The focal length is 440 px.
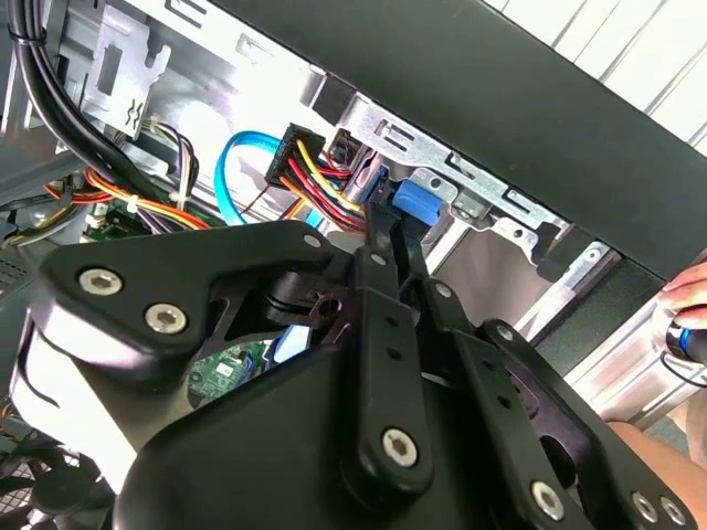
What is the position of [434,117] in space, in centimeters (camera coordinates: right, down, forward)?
(2.4, -4.2, 12.6)

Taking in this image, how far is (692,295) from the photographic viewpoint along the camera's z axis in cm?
31.9

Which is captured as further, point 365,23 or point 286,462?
point 365,23

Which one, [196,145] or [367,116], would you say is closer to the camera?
[367,116]

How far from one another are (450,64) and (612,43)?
8.61 inches

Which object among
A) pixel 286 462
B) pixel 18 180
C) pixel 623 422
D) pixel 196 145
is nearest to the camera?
pixel 286 462

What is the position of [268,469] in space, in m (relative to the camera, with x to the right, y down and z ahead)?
(-0.012, 0.029, 0.060)

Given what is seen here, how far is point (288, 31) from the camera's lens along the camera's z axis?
0.119m

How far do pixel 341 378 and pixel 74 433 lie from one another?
0.046 m

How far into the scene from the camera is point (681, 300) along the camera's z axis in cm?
32.5

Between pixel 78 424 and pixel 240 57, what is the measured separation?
0.336ft

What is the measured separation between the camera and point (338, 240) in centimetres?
13.0

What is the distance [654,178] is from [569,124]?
32mm

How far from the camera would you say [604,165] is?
5.07 inches

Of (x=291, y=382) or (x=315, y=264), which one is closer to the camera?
(x=291, y=382)

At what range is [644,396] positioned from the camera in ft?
1.292

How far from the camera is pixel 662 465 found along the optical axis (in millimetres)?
363

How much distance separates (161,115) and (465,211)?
0.798 ft

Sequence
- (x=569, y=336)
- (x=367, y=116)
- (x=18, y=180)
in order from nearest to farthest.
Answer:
(x=367, y=116) → (x=569, y=336) → (x=18, y=180)

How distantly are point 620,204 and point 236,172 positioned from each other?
255 millimetres

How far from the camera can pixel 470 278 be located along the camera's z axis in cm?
28.0

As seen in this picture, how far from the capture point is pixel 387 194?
0.159 m

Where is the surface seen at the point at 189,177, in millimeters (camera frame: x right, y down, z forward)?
(-97, -51, 260)
